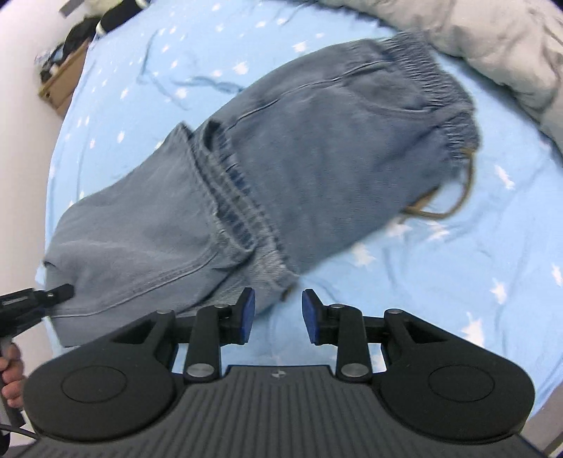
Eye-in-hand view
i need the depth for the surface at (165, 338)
72 mm
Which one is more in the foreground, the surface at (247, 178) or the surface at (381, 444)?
the surface at (381, 444)
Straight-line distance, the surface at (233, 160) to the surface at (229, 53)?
299 mm
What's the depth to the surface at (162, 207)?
266 mm
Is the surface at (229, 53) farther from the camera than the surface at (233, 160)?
yes
